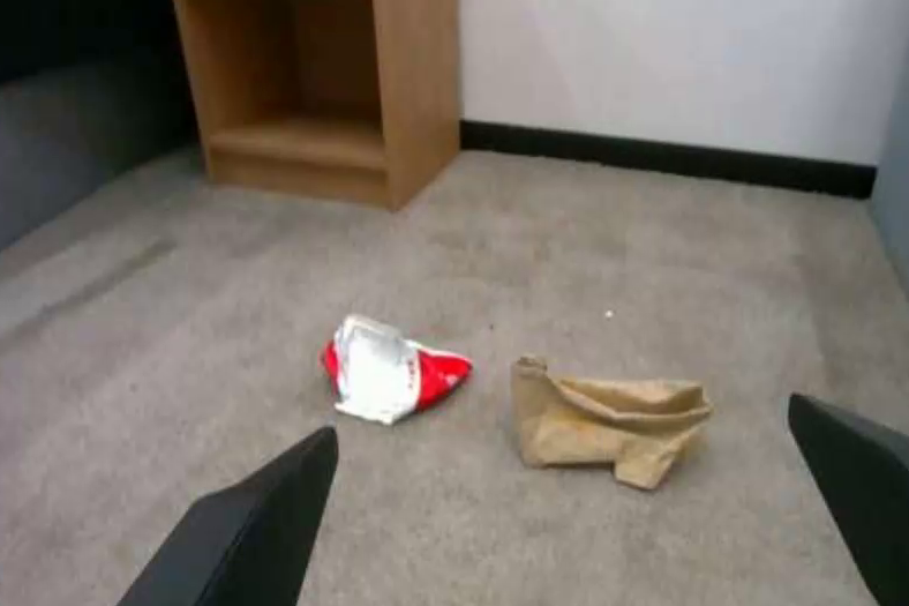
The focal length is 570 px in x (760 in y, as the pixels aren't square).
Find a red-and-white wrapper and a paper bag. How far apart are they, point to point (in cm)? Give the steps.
Red-and-white wrapper: at (387, 369), depth ≈ 59.3 cm
Paper bag: at (606, 421), depth ≈ 53.2 cm
Gap across the image ≈ 22.1 cm
Depth gap = 59.3 - 53.2 = 6.1 cm
Total distance = √(gap across the image² + depth gap²) = √(22.1² + 6.1²) = 22.9 cm
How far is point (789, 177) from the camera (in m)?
1.091
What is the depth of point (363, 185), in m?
0.999
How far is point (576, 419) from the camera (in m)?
0.537
